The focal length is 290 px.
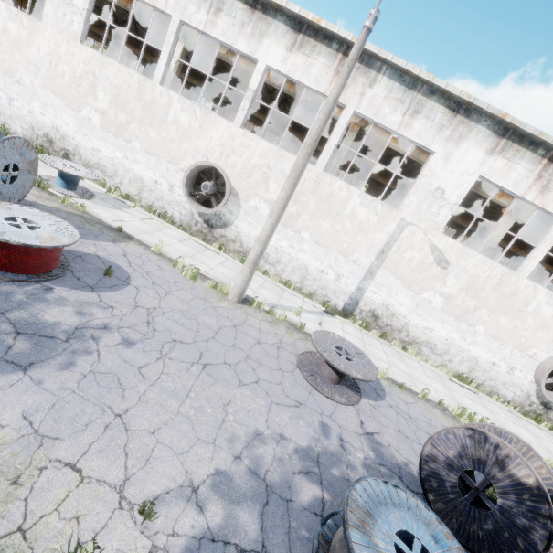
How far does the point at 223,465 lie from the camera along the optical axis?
4564mm

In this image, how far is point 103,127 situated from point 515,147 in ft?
58.3

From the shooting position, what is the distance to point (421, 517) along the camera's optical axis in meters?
4.31

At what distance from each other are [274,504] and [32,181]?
10761 mm

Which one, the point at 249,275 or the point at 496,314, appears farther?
the point at 496,314

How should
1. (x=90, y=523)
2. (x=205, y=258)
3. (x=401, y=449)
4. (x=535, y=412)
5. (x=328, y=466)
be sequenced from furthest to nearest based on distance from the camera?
(x=535, y=412) → (x=205, y=258) → (x=401, y=449) → (x=328, y=466) → (x=90, y=523)

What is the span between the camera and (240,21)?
39.4 ft

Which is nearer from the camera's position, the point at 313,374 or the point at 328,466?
the point at 328,466

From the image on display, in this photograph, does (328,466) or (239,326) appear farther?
(239,326)

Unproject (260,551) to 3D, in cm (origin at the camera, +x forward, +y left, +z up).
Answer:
(375, 21, -357)

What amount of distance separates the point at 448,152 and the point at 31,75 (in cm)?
1910

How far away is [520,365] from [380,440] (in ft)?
35.1

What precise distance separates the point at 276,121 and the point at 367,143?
10.4 metres

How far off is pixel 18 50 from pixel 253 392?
61.8ft

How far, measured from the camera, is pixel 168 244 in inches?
467

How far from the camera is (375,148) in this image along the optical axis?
957 inches

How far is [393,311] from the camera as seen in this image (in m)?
13.7

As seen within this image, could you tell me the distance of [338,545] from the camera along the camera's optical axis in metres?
3.95

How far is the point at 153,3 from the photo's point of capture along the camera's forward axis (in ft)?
40.6

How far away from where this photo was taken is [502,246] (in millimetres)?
26099

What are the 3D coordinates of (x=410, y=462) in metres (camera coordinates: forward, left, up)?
(6.78, -3.15, -4.35)

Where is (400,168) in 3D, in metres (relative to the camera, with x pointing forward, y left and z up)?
(26.12, -11.09, 9.59)

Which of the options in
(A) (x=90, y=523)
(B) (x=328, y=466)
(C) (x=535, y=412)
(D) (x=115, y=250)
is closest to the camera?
(A) (x=90, y=523)
